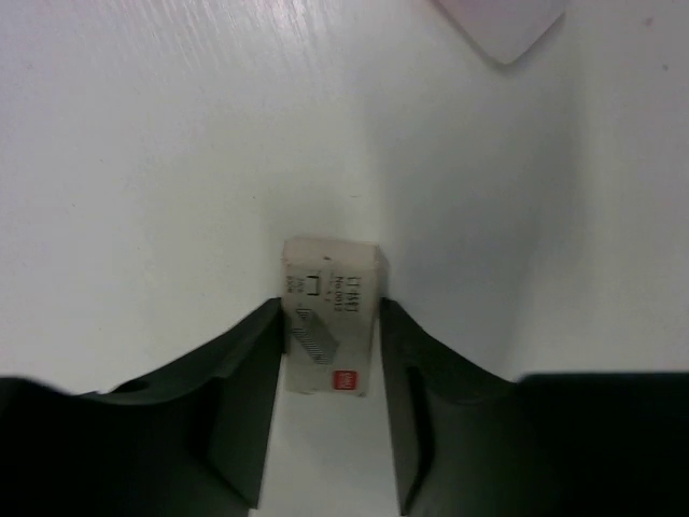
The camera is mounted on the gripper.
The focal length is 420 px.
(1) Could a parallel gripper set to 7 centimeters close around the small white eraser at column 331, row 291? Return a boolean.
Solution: true
